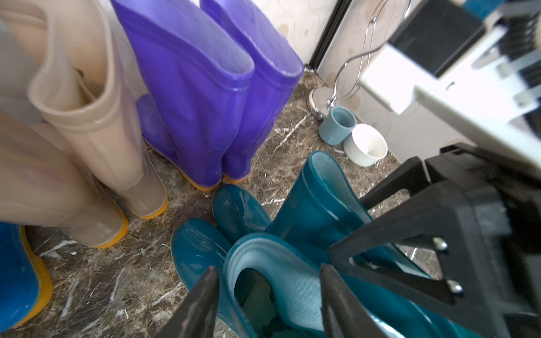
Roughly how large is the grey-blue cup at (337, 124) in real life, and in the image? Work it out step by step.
Actual size ≈ 10.5 cm
Opposite edges: (326, 142), (348, 109)
Size in pixels = √((348 - 326)² + (142 - 109)²) = 40 px
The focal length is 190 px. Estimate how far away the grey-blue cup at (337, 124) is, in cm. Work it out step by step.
Distance from the camera = focal length · actual size / size in pixels = 190 · 10.5 / 40 = 49.9 cm
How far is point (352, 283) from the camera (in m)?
0.14
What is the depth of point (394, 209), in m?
0.11
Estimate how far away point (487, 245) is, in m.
0.08
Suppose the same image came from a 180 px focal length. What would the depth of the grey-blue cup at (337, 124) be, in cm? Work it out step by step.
Distance from the camera = focal length · actual size / size in pixels = 180 · 10.5 / 40 = 47.2 cm
